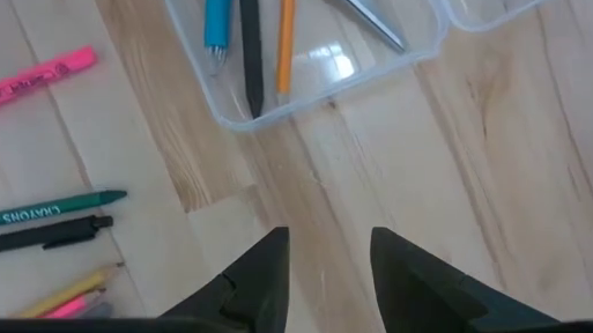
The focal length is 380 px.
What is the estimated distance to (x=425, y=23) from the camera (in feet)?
0.731

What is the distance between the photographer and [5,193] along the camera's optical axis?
0.704 ft

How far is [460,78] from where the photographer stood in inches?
8.78

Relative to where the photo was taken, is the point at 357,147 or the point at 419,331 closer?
the point at 419,331

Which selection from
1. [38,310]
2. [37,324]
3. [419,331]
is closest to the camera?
[37,324]

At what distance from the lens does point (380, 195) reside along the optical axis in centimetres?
22.1

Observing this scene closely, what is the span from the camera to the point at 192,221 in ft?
0.713

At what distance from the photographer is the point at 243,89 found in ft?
0.719

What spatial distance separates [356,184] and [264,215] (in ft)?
0.187

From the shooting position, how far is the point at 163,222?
21.7cm

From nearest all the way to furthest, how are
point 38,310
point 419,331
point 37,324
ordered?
point 37,324 < point 419,331 < point 38,310

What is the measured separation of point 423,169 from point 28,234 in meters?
0.229

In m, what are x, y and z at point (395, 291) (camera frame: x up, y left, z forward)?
(-0.029, -0.023, 0.085)

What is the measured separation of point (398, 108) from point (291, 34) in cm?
7.5

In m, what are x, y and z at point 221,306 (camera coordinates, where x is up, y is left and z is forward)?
(-0.023, 0.012, 0.061)

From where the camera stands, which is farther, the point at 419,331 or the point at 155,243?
the point at 155,243

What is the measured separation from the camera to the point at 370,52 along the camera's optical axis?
22.2 centimetres

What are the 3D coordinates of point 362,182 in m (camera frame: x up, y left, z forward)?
(-0.009, -0.039, 0.221)

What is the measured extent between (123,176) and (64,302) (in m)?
0.080

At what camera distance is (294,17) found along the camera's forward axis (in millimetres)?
221

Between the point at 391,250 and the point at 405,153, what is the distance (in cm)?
14.2

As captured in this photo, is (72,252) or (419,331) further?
(72,252)

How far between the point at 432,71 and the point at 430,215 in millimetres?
85
